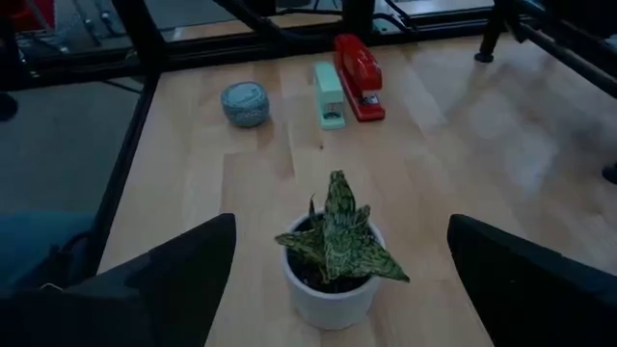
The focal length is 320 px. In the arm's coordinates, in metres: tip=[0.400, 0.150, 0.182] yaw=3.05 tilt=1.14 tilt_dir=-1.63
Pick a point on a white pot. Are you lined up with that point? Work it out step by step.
White pot: at (333, 311)
Where the gripper would land if lowered straight down: below the image
Offset right in the image ≈ -0.005 m
Offset up in the image ≈ 0.023 m
Image right, in the arm's axes = (cos(yaw), sin(yaw)) = (cos(3.05), sin(3.05)) = (-0.996, 0.091)
Image up, in the arm's axes = (-sin(yaw), cos(yaw)) = (-0.091, -0.996)
Move = offset right × image right + offset up × image up = -0.005 × (-0.996, 0.091) + 0.023 × (-0.091, -0.996) = (0.003, -0.023) m
Goal = tip + move = (0.400, 0.150) + (0.003, -0.023) = (0.403, 0.127) m
Length of the move = √(0.003² + (-0.023)²) = 0.023 m
Lined up (within 0.02 m)? 0.023 ≥ 0.02, so no
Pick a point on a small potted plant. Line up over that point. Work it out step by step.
Small potted plant: at (337, 259)
Where the gripper would land if lowered straight down: below the image
Offset right in the image ≈ 0.000 m
Offset up in the image ≈ 0.038 m
Image right, in the arm's axes = (cos(yaw), sin(yaw)) = (cos(3.05), sin(3.05)) = (-0.996, 0.091)
Image up, in the arm's axes = (-sin(yaw), cos(yaw)) = (-0.091, -0.996)
Move = offset right × image right + offset up × image up = 0.000 × (-0.996, 0.091) + 0.038 × (-0.091, -0.996) = (-0.003, -0.038) m
Goal = tip + move = (0.400, 0.150) + (-0.003, -0.038) = (0.397, 0.112) m
Length of the move = √((-0.003)² + (-0.038)²) = 0.038 m
Lined up before the move (within 0.02 m)? 0.038 ≥ 0.02, so no
